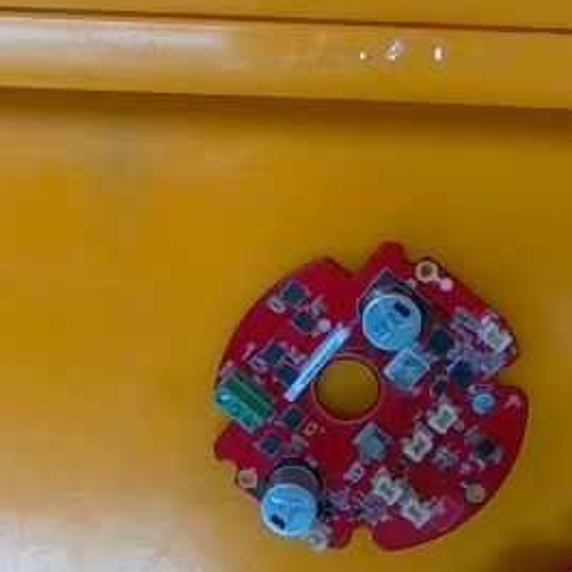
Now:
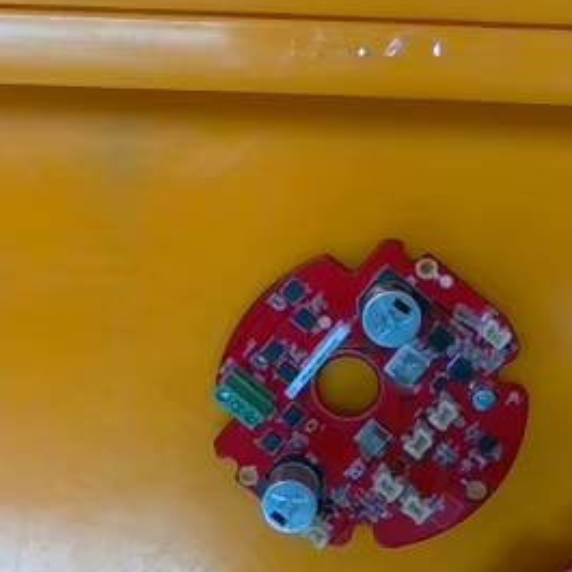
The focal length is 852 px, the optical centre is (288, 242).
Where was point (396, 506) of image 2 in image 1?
[395, 509]
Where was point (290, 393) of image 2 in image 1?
[289, 396]
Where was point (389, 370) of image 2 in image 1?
[389, 373]
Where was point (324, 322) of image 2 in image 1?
[324, 325]
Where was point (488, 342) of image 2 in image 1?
[488, 345]
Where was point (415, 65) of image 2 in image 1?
[416, 69]
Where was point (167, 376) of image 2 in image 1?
[166, 379]
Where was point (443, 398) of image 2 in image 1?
[443, 401]
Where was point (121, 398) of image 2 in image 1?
[121, 400]
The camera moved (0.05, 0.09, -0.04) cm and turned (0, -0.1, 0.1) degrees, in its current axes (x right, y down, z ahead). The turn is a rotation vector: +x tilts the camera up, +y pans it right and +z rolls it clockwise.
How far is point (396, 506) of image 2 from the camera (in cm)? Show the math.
Match in image 1: (395, 509)
Lens distortion: small
Without the rotation = (395, 509) rotated by (0, 0.1, -0.1) degrees = (397, 509)
Shift in y = 509 - 506 = 3 px, too small to triangulate
Depth ≈ 25.5 cm
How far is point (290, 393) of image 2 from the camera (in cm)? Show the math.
Match in image 1: (289, 396)
Lens distortion: small
Without the rotation = (289, 396) rotated by (0, 0.1, -0.1) degrees = (291, 396)
Shift in y = 396 - 393 = 3 px, too small to triangulate
Depth ≈ 25.6 cm
